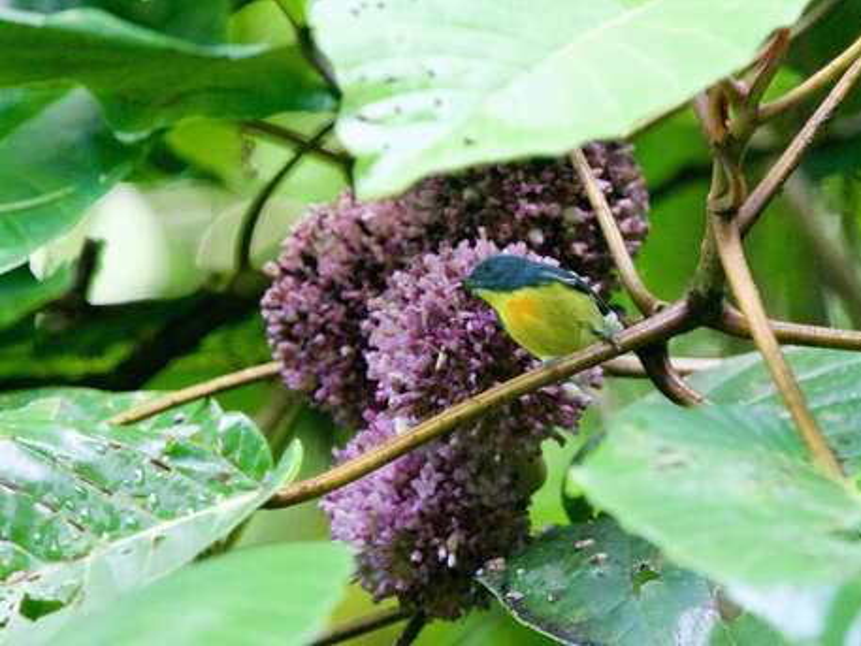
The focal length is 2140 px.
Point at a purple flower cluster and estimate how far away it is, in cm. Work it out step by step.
Location: (436, 355)
Opposite edges: (387, 596), (477, 170)
Size in the image = sqrt((477 - 387)**2 + (596 - 170)**2) = 435 px
True size ~ 18.9 cm
Distance from the camera = focal length * true size / size in the image = 2140 * 18.9 / 435 = 93.0 cm
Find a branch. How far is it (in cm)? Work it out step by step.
Location: (485, 403)
Opposite edges: (266, 505), (688, 309)
Size in the image = sqrt((688 - 266)**2 + (505 - 309)**2) = 465 px
True size ~ 18.1 cm
Distance from the camera = focal length * true size / size in the image = 2140 * 18.1 / 465 = 83.3 cm
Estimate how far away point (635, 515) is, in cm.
64.9
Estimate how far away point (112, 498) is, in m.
0.87
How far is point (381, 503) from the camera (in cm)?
91.5
